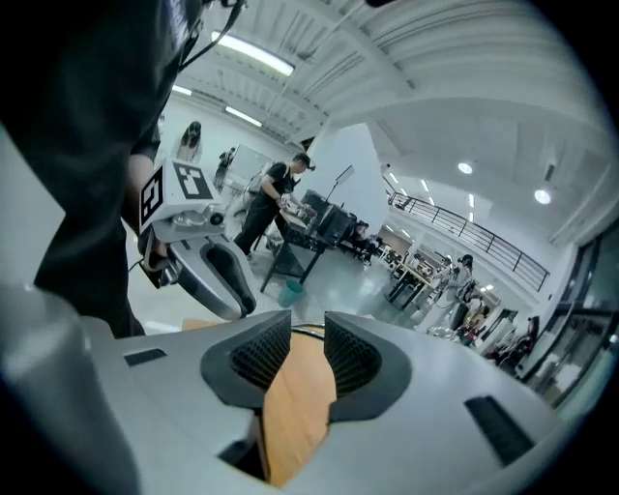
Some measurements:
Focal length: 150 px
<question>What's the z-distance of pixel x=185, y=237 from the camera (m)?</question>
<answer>~0.13 metres</answer>
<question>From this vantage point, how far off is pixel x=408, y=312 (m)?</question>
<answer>~2.55 metres</answer>
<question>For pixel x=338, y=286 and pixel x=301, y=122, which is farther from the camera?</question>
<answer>pixel x=301, y=122</answer>
